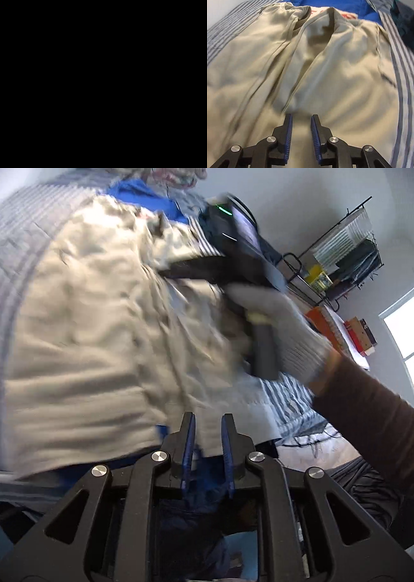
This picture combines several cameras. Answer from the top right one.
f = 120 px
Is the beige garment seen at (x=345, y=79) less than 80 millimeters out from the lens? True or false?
false
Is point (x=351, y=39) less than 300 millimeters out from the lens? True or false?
true
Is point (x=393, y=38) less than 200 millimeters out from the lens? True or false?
false
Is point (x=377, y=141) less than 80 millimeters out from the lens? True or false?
false
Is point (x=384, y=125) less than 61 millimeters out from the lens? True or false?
false
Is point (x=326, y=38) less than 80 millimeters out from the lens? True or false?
false
